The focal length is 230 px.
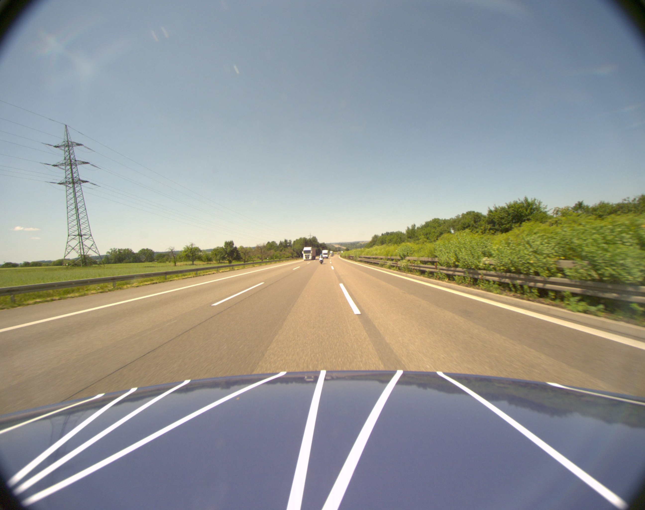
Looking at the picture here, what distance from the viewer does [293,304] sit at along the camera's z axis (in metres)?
7.64

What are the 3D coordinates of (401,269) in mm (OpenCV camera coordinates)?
(5591, 851, 16231)

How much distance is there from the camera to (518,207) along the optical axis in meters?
37.0

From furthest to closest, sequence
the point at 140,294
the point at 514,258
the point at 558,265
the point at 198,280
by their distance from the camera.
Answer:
the point at 198,280, the point at 140,294, the point at 514,258, the point at 558,265

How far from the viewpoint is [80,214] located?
207ft

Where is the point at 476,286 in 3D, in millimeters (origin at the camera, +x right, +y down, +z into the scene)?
(6096, 1126, 9015)

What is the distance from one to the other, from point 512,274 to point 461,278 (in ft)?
8.85

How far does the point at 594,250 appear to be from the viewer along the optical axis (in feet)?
15.1

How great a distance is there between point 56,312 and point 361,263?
2934cm

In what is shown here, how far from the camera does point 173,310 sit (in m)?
7.50

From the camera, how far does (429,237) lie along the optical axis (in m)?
72.8

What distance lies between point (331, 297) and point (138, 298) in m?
8.58

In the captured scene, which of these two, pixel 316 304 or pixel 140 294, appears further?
pixel 140 294

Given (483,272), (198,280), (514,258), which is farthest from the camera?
(198,280)

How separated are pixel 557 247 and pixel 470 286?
3.38 m

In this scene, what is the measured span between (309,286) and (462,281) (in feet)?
23.0

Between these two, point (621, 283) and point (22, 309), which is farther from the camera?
point (22, 309)

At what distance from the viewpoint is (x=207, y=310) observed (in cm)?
716

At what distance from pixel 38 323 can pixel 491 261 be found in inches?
565

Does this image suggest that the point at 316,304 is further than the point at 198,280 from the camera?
No

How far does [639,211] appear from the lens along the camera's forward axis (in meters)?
22.8

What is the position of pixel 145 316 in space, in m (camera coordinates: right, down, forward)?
(-5.29, 1.75, 6.71)

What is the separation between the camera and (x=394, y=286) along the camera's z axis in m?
10.8
